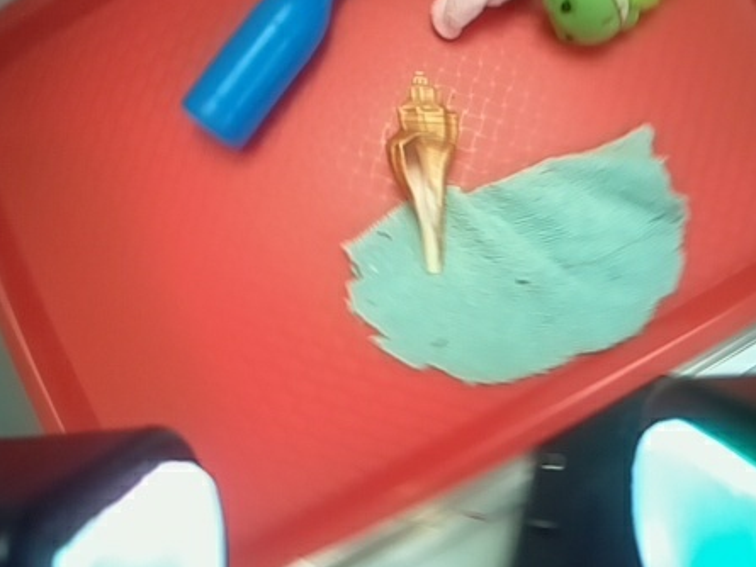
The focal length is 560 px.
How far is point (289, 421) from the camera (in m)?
0.251
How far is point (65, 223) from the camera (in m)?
0.256
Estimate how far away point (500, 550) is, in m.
0.246
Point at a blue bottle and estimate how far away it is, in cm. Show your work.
Position in the image: (250, 73)
Edge pixels: (252, 10), (312, 55)
Span in pixels = √((312 − 252)² + (55 − 10)²) = 75 px
Actual span ≈ 3.1 cm
Distance from the camera = focal length × actual span / span in pixels = 560 × 3.1 / 75 = 23.1 cm
